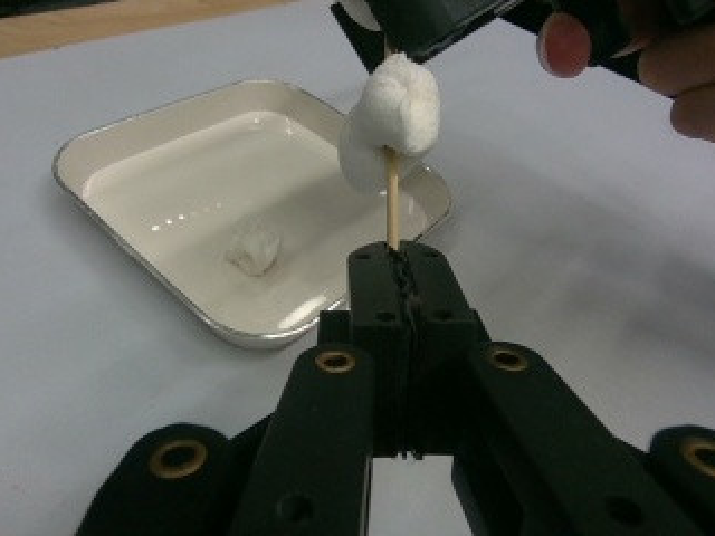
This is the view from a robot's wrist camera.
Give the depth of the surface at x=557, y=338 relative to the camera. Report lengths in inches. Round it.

9

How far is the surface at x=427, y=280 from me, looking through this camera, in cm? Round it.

9

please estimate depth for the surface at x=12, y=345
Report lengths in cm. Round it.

17

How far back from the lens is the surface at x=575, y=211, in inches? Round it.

12

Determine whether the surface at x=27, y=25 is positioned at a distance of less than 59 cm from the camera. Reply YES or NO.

YES.

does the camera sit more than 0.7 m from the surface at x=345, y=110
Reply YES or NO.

NO.

